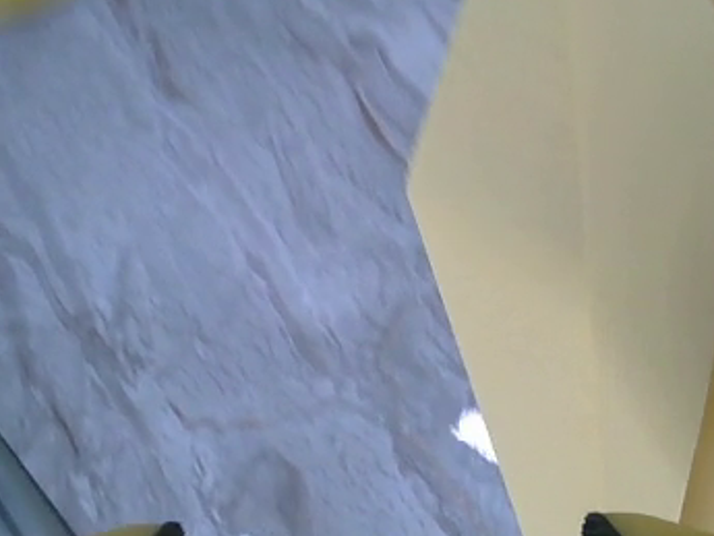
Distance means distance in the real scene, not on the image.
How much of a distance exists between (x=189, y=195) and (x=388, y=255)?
0.087 meters

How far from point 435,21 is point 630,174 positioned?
0.204 feet

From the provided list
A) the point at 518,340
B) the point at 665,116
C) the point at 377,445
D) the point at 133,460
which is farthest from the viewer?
the point at 133,460

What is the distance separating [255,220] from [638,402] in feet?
0.398

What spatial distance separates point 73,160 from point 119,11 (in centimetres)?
6.0

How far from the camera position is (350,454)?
0.672 feet

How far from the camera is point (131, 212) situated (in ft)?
0.917

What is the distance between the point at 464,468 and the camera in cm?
18.0

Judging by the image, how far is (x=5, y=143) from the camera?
354mm

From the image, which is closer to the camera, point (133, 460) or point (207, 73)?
point (207, 73)

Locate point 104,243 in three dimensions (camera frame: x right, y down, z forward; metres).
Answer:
(-0.091, -0.009, 0.293)

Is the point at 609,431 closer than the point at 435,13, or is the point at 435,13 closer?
the point at 609,431

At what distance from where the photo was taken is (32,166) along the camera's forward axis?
0.334 m

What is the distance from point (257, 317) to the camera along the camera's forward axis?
0.760 ft

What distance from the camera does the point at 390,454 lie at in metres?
0.195

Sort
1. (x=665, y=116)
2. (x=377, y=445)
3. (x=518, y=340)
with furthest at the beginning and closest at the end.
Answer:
(x=377, y=445) → (x=518, y=340) → (x=665, y=116)

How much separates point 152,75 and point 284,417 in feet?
0.416

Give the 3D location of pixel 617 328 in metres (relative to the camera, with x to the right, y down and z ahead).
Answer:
(0.050, 0.012, 0.155)

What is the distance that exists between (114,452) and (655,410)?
19.7cm

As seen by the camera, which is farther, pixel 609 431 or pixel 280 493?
pixel 280 493

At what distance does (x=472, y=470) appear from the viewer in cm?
17.9

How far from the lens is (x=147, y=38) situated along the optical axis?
0.275m

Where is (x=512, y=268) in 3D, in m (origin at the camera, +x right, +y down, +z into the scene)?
(0.033, 0.000, 0.172)
